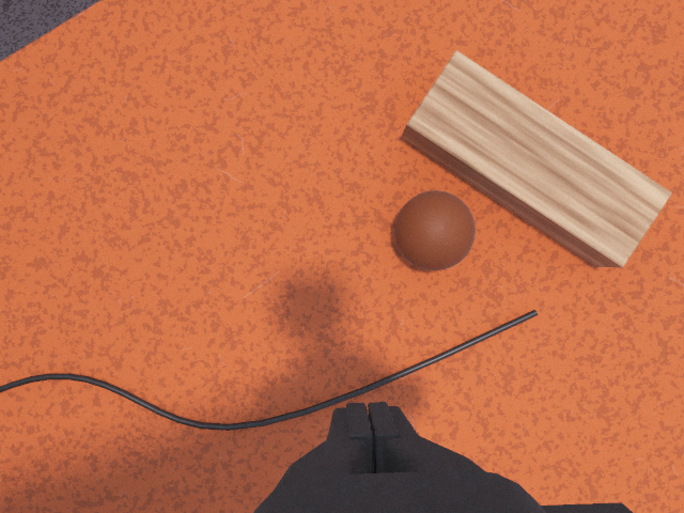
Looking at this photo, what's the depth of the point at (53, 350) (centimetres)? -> 30.9
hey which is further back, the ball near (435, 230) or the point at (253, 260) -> point at (253, 260)
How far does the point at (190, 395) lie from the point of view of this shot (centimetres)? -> 30.9
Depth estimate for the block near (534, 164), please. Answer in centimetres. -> 27.7
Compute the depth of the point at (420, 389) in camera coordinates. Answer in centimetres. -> 30.8
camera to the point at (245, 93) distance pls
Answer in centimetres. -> 31.0
